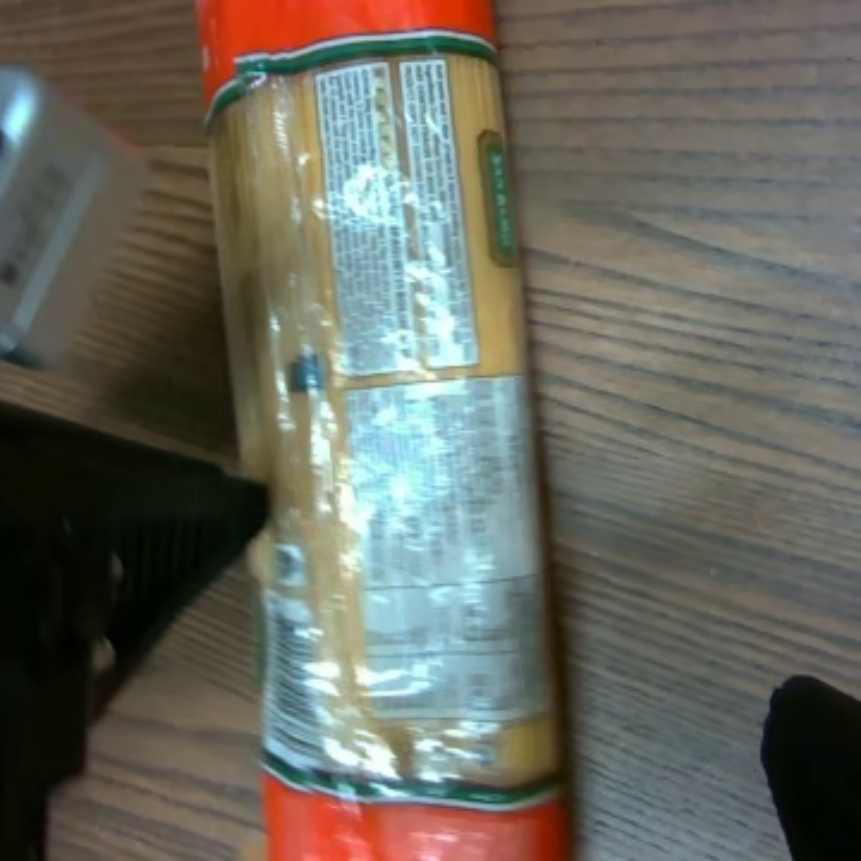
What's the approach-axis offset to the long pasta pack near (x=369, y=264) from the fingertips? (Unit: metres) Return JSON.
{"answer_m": 0.119}
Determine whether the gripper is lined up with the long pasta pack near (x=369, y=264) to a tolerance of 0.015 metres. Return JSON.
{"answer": false}
